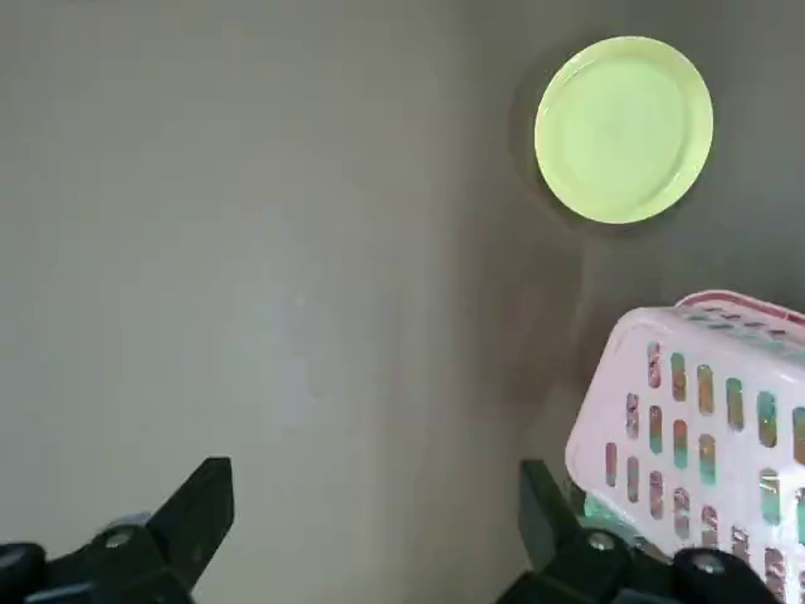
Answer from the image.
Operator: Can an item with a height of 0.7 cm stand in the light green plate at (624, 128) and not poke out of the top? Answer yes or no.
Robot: Yes.
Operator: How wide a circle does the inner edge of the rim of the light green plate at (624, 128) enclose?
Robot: 17.3 cm.
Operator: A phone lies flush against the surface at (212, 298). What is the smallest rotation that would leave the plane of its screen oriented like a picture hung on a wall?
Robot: 90 deg.
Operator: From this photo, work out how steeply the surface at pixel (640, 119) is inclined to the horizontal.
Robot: 2 deg.
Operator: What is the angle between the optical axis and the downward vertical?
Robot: 9 deg.
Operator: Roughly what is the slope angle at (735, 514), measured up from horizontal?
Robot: 70 deg.
